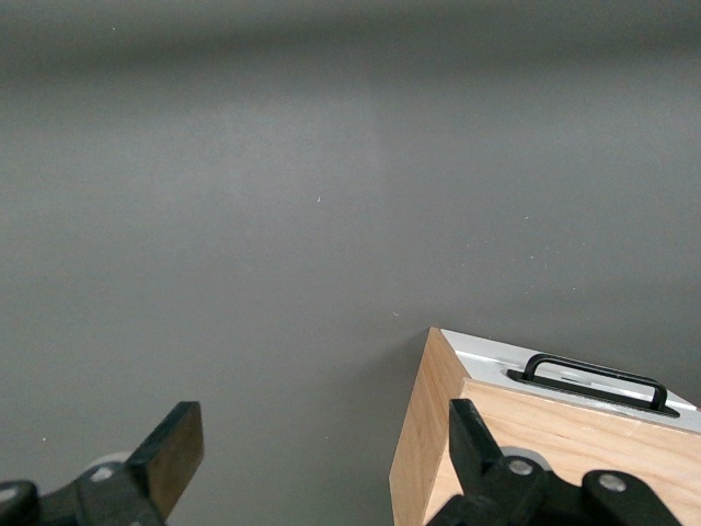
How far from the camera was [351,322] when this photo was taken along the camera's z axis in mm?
634

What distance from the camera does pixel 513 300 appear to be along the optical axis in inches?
24.77

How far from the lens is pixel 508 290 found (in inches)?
24.71

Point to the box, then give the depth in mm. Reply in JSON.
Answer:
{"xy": [548, 439], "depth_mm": 438}

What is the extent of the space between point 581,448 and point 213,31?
0.69 metres

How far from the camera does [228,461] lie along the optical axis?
0.66 m

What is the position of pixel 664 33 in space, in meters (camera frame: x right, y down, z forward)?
(0.429, -0.324, 0.583)

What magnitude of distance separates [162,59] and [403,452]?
653mm

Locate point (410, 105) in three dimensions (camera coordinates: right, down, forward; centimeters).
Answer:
(7.9, -22.9, 59.7)

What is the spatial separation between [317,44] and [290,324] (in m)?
0.40

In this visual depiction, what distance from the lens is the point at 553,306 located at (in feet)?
2.07

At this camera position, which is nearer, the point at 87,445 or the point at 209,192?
the point at 209,192

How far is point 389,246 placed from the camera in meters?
0.62

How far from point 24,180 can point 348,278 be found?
494 mm

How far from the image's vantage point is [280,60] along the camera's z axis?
59.1 cm

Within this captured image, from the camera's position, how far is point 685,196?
2.000 ft
